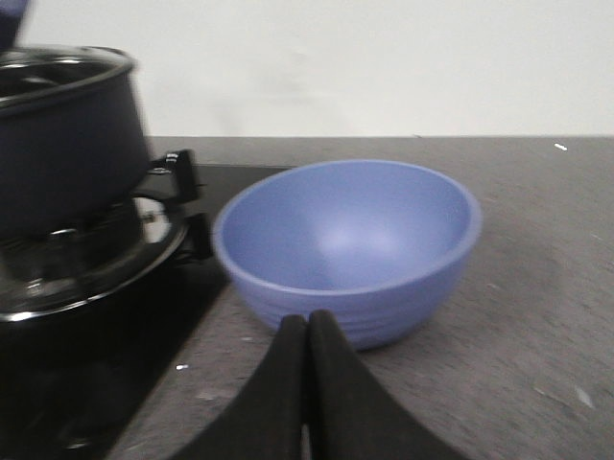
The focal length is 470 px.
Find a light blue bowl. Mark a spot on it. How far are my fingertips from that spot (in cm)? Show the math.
Where the fingertips would meet: at (313, 347), depth ≈ 11.7 cm
Light blue bowl: at (366, 240), depth ≈ 33.7 cm
Forward = object depth - fingertip depth = 33.7 - 11.7 = 22.0 cm
Right of the fingertips ≈ 3.9 cm
Down from the fingertips ≈ -1.7 cm
Distance = √(forward² + right² + down²) = √(22.0² + 3.9² + (-1.7)²) = 22.4 cm
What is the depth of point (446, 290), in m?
0.237
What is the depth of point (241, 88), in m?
0.579
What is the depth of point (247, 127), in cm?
60.6
